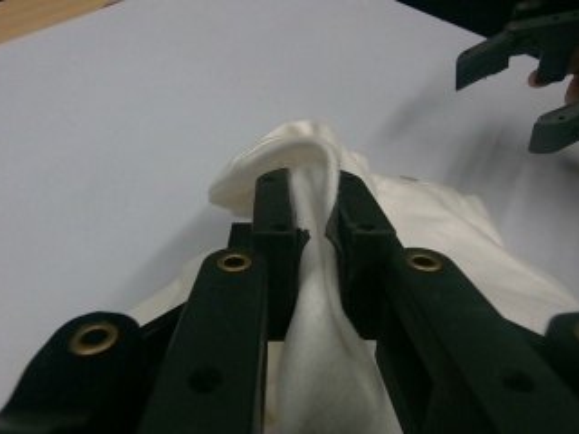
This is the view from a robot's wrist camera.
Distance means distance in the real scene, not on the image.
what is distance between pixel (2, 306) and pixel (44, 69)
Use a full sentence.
The distance of pixel (2, 306) from pixel (44, 69) is about 19.7cm.
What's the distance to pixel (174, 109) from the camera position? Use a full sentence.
The distance between the lens and pixel (174, 109) is 28.5cm.
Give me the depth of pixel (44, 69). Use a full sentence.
Relative to the camera, pixel (44, 69) sits at a depth of 29.0cm.
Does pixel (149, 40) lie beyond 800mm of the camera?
No.
